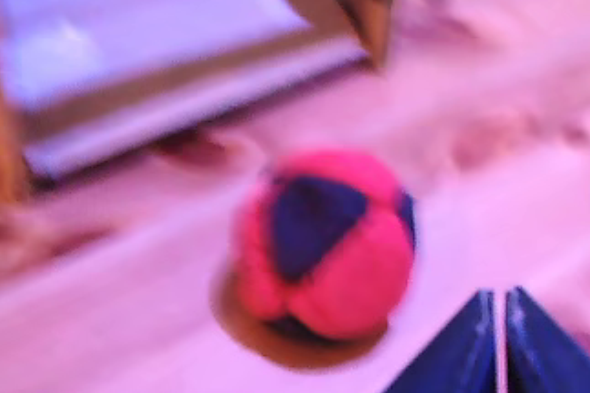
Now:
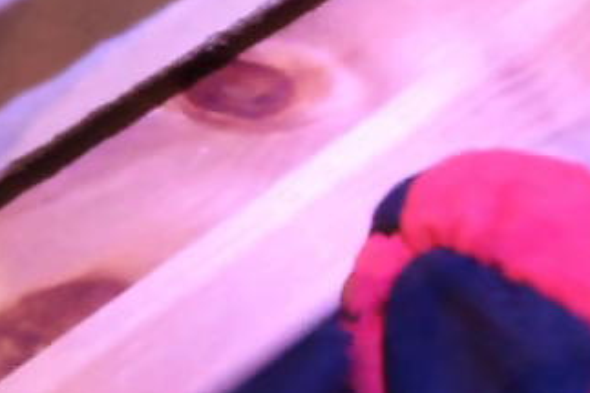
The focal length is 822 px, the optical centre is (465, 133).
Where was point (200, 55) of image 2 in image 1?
[178, 130]
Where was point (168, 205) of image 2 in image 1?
[151, 201]
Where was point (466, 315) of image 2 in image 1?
[297, 187]
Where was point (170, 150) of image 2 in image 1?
[155, 177]
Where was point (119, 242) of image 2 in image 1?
[121, 215]
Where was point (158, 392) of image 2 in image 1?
[134, 281]
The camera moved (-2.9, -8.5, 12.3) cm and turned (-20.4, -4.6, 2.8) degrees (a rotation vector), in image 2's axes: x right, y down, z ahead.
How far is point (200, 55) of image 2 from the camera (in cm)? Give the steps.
Match in image 1: (178, 130)
Lens distortion: small
With the camera's turn undone = (178, 130) rotated by (20.4, 4.6, -2.8) degrees = (228, -159)
Disparity in y = -159 - 55 = -214 px
Pixels from centre = -159 - 133 = -292 px
Depth = (focal length × move down - pixels from centre × move ahead) / disparity = (822 × (-8.5) - (-292) × 12.3) / (-214) = (-6987 - (-3591.6)) / (-214) = -3395.4 / (-214) = 15.9 cm
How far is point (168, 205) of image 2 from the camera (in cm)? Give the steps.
Match in image 1: (151, 201)
Lens distortion: small
With the camera's turn undone = (151, 201) rotated by (20.4, 4.6, -2.8) degrees = (213, -81)
Disparity in y = -81 - 205 = -286 px
Pixels from centre = -81 - 133 = -214 px
Depth = (focal length × move down - pixels from centre × move ahead) / disparity = (822 × (-8.5) - (-214) × 12.3) / (-286) = (-6987 - (-2632.2)) / (-286) = -4354.8 / (-286) = 15.2 cm
